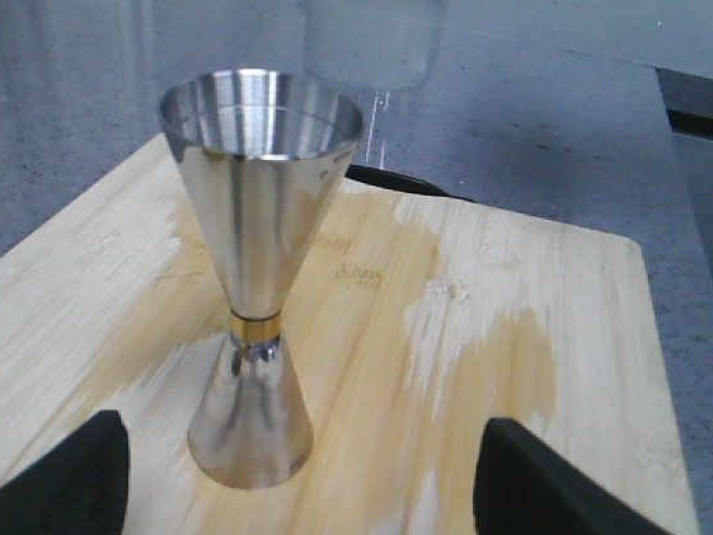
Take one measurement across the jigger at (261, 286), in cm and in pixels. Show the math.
Actual size ≈ 12.2 cm
Endpoints: (261, 69), (261, 488)
Apparent size = 488 - 69 = 419 px
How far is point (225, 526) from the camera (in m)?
0.183
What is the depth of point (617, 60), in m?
0.646
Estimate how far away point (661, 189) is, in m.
0.423
